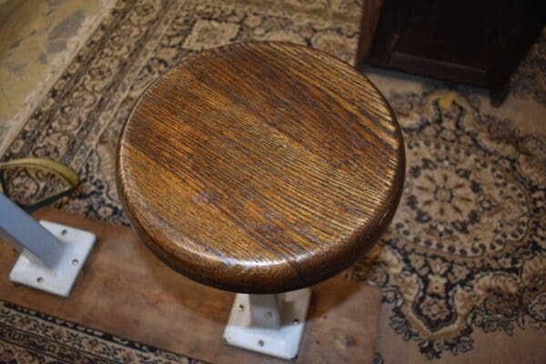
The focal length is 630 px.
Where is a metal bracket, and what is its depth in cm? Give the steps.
Pixel: (268, 322)
Opposite edges: (224, 331), (306, 315)
Apparent span = sqrt((306 - 224)**2 + (331 - 315)**2) = 84 px
Actual span ~ 14.9 cm
Depth = focal length * actual span / apparent span = 630 * 14.9 / 84 = 111.8 cm
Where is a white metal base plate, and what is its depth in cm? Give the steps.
Pixel: (64, 265)
Opposite edges: (25, 285), (93, 234)
Apparent span = sqrt((93 - 25)**2 + (285 - 234)**2) = 85 px
Actual span ~ 16.3 cm
Depth = focal length * actual span / apparent span = 630 * 16.3 / 85 = 120.8 cm
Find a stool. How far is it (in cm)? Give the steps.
Pixel: (262, 179)
Opposite edges: (254, 43), (270, 354)
Apparent span = sqrt((270 - 254)**2 + (354 - 43)**2) = 311 px
Actual span ~ 40.0 cm
Depth = focal length * actual span / apparent span = 630 * 40.0 / 311 = 81.0 cm
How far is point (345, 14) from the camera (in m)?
1.683
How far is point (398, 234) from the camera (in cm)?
132.1
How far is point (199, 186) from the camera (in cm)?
79.6
